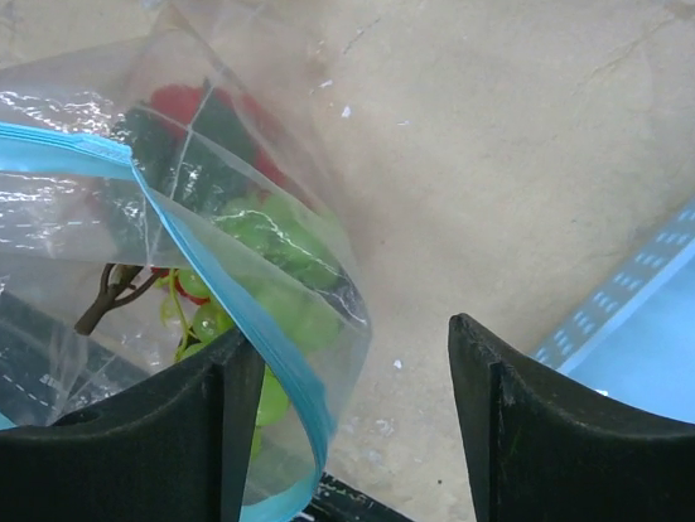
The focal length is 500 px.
### What is the depth value of the spot at pixel (496, 371)?
1: 5.0 cm
2: 9.7 cm
2

### What is the depth value of the spot at pixel (693, 324)?
1: 64.5 cm
2: 42.0 cm
3: 27.4 cm
3

### What is the depth value of the spot at pixel (434, 270)?
1: 177.9 cm
2: 31.0 cm
3: 99.4 cm
4: 55.5 cm
2

### What is the depth value of the spot at pixel (339, 450)?
1: 34.1 cm
2: 20.3 cm
1

### What is the depth value of the spot at pixel (429, 257)?
1: 17.9 cm
2: 53.7 cm
3: 31.0 cm
4: 10.3 cm
3

### What is the depth value of the spot at pixel (46, 22)?
1: 23.8 cm
2: 35.9 cm
2

